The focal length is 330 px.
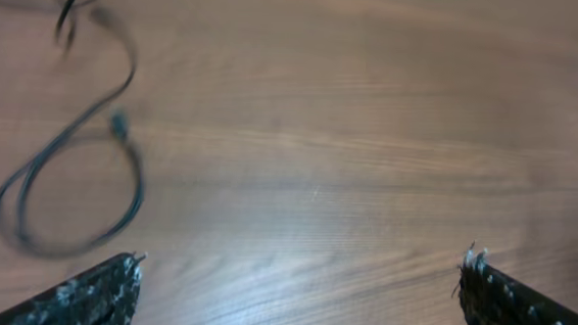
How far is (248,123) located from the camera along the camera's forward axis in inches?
16.98

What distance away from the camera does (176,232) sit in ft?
1.122

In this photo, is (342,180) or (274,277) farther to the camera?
(342,180)

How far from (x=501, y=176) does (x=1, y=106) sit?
25.70 inches

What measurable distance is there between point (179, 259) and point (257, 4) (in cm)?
43.7

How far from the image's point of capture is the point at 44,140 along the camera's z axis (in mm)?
360

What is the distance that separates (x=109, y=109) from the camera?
39.6 centimetres

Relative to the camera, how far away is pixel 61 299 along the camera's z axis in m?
0.069

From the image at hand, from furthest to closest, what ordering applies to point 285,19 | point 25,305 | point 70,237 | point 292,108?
point 285,19 → point 292,108 → point 70,237 → point 25,305

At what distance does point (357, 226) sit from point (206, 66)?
296mm

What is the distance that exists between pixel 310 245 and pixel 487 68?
0.536 metres

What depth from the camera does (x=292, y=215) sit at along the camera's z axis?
0.380 meters

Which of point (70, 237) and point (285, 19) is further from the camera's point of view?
point (285, 19)

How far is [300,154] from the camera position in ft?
1.393

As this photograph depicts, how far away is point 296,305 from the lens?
0.332 metres

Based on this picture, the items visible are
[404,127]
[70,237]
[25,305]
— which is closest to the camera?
[25,305]

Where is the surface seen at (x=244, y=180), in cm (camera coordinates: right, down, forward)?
(-5.1, 2.1, 38.9)

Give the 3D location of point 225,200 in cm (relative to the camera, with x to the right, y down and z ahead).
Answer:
(-7.0, 4.2, 37.1)

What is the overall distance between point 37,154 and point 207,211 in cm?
18.2

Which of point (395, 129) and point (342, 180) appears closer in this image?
point (342, 180)

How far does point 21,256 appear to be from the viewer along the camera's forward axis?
0.302 meters

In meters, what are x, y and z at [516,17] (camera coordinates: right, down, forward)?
(0.545, -0.347, 0.758)

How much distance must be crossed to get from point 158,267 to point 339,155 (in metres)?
0.249
